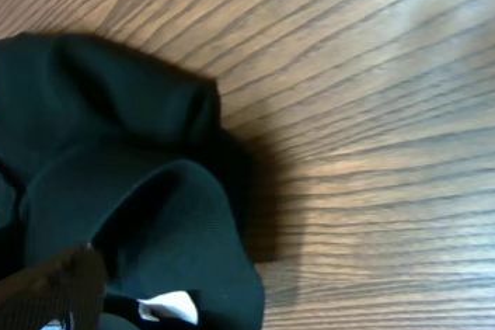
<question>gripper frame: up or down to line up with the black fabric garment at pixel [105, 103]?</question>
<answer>down</answer>
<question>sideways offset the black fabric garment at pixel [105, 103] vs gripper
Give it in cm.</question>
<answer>12.4 centimetres to the left</answer>
